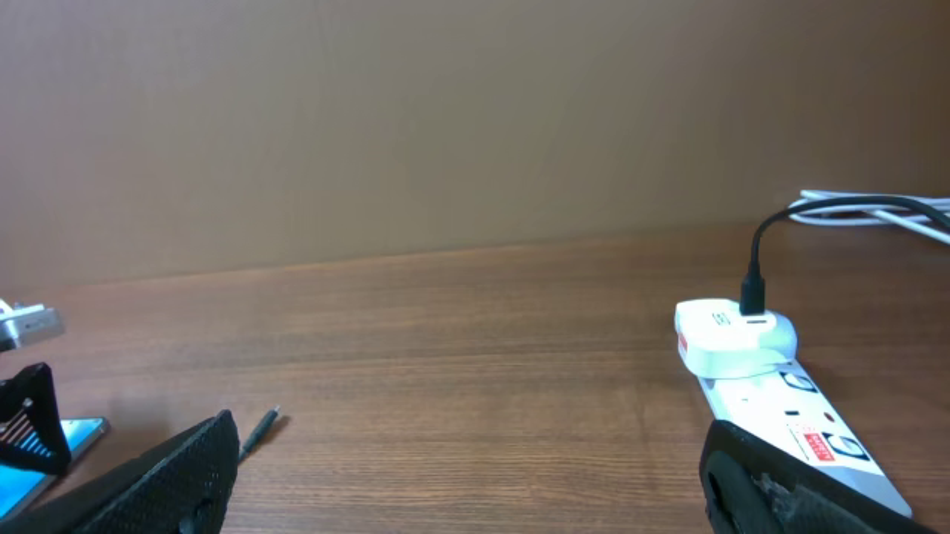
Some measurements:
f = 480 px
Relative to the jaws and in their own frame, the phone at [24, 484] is 326 mm to the left, 219 mm down and 176 mm forward.
